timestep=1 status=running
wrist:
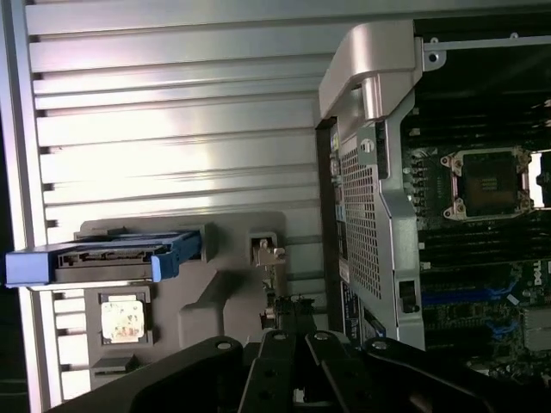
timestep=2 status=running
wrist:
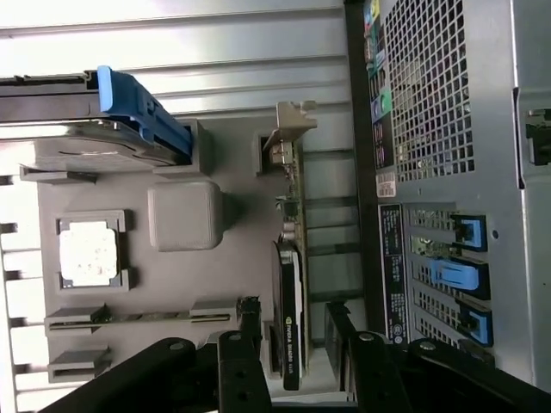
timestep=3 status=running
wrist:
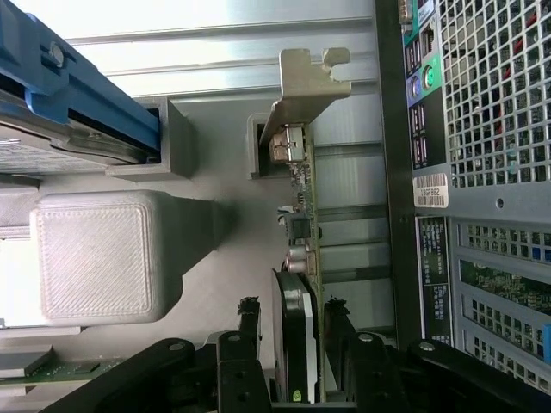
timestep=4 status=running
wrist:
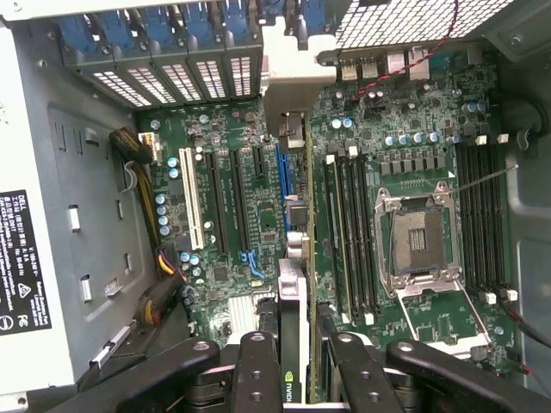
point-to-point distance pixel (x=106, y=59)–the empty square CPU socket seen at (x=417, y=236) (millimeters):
279
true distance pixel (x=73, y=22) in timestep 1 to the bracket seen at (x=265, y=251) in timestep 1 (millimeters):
332
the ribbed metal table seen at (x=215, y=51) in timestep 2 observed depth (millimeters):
279
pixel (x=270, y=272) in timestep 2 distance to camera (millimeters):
280
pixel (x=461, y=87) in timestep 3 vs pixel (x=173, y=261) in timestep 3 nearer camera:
pixel (x=173, y=261) in timestep 3
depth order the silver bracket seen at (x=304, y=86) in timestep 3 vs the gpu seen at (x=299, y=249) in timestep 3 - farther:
gpu
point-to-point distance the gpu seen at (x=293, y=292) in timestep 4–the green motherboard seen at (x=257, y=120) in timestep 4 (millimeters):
196
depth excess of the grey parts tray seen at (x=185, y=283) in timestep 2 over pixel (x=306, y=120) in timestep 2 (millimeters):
119
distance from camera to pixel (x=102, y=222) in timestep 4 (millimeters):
209
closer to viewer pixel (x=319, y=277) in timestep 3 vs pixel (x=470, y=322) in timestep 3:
pixel (x=319, y=277) in timestep 3
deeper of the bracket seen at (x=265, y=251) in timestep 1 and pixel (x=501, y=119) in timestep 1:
pixel (x=501, y=119) in timestep 1
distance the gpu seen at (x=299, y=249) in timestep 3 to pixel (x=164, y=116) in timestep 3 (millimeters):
94
